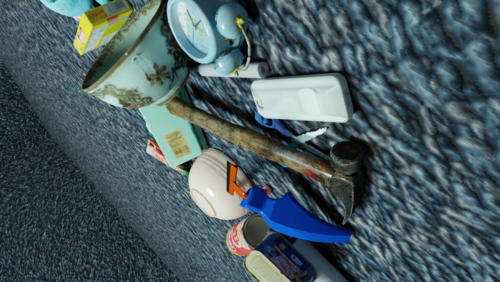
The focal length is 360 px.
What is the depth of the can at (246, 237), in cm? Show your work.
Opposite edges: (229, 249), (264, 220)
True size ≈ 9.0 cm
Size in the image = √((264 - 229)² + (249 - 220)²) = 45 px
Distance from the camera = focal length × true size / size in the image = 360 × 9.0 / 45 = 72.0 cm
